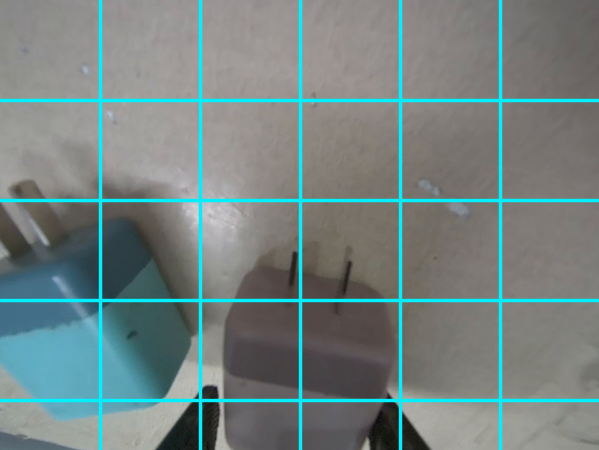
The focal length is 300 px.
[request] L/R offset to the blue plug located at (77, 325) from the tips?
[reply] Should be 5 cm to the left.
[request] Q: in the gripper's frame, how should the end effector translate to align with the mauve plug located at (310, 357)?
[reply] Translate 0 cm to the right and 3 cm up.
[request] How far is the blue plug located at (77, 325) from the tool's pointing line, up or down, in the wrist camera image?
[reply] Shift 4 cm up to line up.
